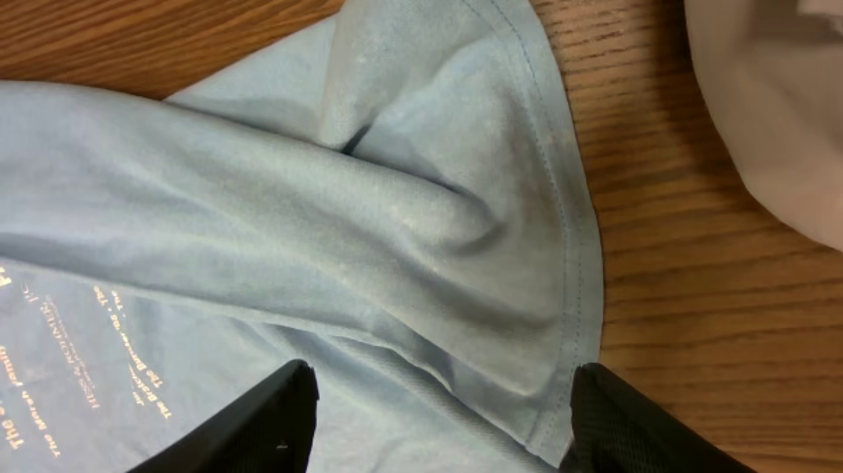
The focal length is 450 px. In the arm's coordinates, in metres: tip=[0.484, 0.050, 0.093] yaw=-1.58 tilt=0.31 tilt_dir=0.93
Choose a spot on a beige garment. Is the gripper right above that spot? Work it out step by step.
Beige garment: at (792, 63)
Spot straight below the gripper: (501, 253)
Offset right in the image ≈ 0.069 m
Offset up in the image ≈ 0.067 m
Image right, in the arm's axes = (cos(yaw), sin(yaw)) = (cos(-1.58), sin(-1.58)) = (-0.009, -1.000)
Image up, in the arm's axes = (-sin(yaw), cos(yaw)) = (1.000, -0.009)
Move = offset right × image right + offset up × image up = 0.069 × (-0.009, -1.000) + 0.067 × (1.000, -0.009) = (0.066, -0.070) m
Target = tip + move = (0.484, 0.050) + (0.066, -0.070) = (0.550, -0.020) m
Distance to move = √(0.066² + (-0.070)²) = 0.096 m
Lined up (within 0.02 m)? 0.096 ≥ 0.02, so no
